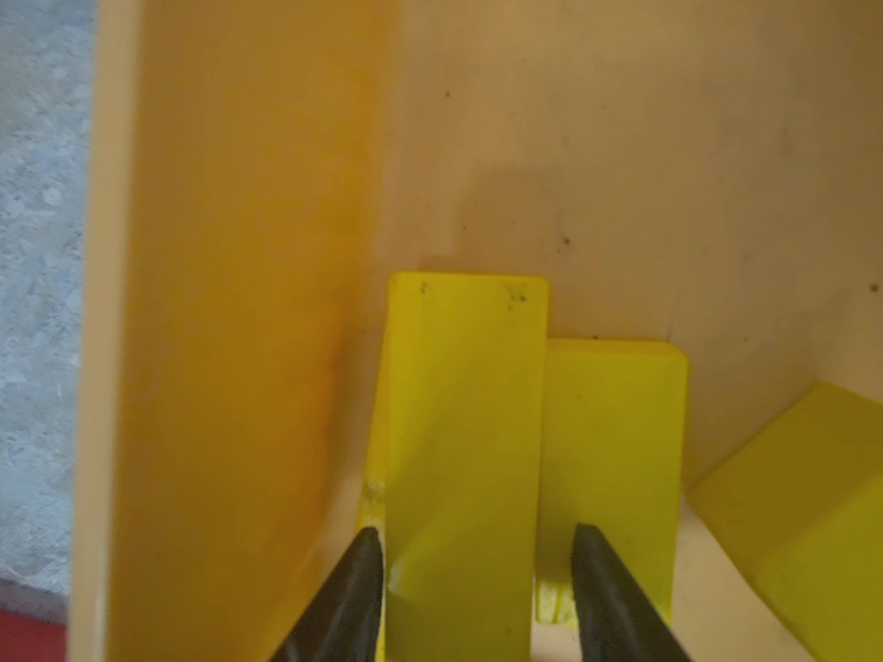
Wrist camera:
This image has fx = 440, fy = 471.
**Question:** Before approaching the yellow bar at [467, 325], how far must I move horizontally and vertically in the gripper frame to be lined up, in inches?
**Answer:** Left 0.1 inches / up 1.9 inches.

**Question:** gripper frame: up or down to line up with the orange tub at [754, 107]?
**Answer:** Up.

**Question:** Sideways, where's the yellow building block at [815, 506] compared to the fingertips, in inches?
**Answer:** Right 2.5 inches.

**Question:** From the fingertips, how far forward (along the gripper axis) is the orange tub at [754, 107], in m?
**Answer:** 0.044 meters.

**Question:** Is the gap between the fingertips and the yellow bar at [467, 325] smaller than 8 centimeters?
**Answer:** Yep.

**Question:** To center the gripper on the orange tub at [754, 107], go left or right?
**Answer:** Right.

